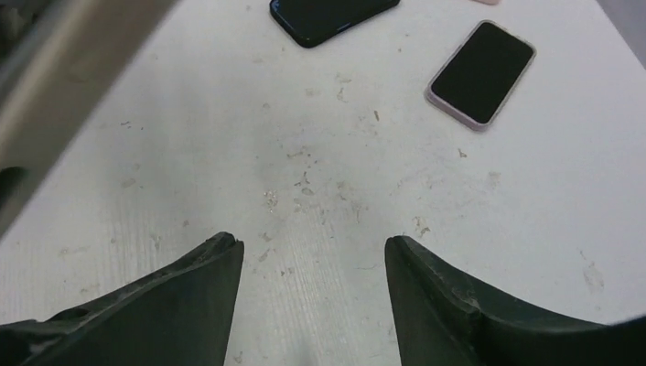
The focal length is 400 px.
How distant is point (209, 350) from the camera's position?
0.107 meters

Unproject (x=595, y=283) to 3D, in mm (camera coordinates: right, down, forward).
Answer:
(242, 89, 348)

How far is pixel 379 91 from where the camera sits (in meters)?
0.417

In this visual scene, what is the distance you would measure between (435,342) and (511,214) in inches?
12.57

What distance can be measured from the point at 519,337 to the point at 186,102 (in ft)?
1.244

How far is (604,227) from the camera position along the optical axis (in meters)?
0.376

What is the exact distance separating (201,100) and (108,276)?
181mm

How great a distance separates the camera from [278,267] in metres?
0.320

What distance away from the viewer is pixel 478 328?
6.6 centimetres

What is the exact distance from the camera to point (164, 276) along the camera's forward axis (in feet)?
0.320

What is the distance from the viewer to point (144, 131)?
1.191 feet

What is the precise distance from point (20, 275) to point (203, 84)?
22.5cm

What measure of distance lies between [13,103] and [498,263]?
0.358m

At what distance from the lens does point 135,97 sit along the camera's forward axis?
0.378m

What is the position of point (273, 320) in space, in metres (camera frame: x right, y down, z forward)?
(-0.038, 0.106, 0.301)

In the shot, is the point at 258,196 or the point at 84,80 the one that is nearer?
the point at 84,80

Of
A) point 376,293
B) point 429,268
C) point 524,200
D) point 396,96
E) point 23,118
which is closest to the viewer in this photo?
point 23,118

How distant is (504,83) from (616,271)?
21.4 centimetres

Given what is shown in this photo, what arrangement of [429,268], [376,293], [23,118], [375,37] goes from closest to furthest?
[23,118] < [429,268] < [376,293] < [375,37]

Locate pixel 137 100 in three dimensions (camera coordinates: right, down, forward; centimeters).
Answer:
(-17.6, -7.9, 37.7)

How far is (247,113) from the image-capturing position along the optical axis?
38.6 cm

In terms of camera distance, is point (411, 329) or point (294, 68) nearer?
point (411, 329)

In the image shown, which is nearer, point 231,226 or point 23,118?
point 23,118
